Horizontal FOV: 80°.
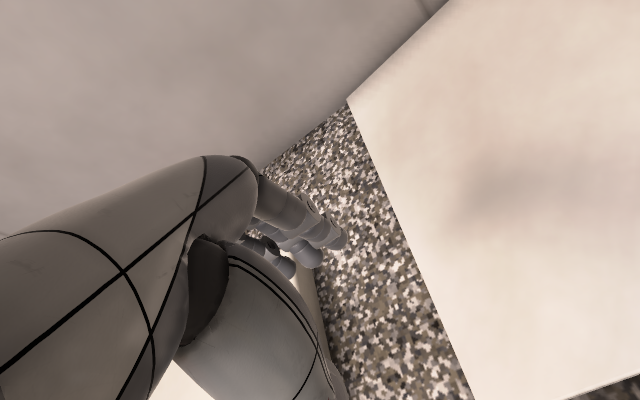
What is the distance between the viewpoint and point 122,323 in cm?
6.0

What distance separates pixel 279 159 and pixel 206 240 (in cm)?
42.3

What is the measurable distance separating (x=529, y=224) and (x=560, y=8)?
0.18 metres

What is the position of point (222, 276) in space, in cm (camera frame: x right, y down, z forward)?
(-2.2, 1.7, 8.6)

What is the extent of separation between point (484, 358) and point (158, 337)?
0.788 ft

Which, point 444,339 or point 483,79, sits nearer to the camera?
point 444,339

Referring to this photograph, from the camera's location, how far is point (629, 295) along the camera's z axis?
0.21 metres

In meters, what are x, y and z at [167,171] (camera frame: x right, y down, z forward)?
(-0.041, -0.008, 0.102)

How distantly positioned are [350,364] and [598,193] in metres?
0.22

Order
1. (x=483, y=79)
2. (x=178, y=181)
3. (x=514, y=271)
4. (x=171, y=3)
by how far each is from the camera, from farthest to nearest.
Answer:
(x=171, y=3), (x=483, y=79), (x=514, y=271), (x=178, y=181)

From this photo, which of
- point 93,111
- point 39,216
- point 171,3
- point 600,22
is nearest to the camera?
point 600,22

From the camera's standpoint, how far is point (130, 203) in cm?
8.0

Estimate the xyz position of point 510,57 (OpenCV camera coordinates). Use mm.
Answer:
(160, -120, 320)

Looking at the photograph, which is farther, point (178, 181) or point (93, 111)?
point (93, 111)

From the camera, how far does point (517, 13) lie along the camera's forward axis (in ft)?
1.09

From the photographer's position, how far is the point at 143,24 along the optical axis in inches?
14.28

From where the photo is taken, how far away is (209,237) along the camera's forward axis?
94mm

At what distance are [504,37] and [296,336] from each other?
34.1 cm

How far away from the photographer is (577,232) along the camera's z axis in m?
0.24

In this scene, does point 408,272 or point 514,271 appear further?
point 408,272

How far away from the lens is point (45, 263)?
0.06 m

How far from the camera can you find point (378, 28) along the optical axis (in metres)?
0.41
